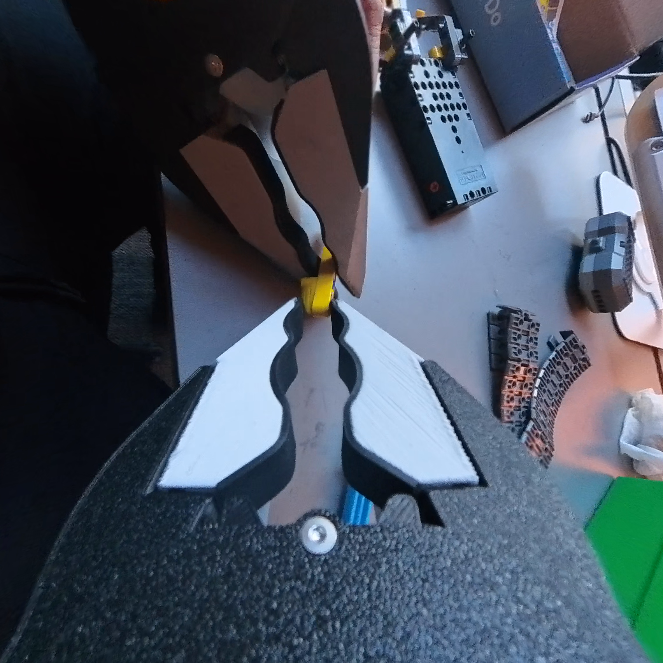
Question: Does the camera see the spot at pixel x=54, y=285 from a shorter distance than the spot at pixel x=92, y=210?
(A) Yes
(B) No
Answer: (A) Yes

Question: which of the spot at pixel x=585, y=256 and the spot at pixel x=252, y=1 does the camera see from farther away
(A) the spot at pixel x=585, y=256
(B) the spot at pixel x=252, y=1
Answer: (A) the spot at pixel x=585, y=256

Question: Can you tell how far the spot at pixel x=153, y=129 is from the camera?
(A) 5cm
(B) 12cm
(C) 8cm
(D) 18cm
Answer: (B) 12cm

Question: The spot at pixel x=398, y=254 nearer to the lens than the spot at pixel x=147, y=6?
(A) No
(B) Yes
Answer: (A) No

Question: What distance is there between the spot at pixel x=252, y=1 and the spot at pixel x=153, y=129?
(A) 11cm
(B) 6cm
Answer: (B) 6cm

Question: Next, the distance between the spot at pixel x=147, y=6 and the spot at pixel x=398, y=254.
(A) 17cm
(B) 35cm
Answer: (A) 17cm

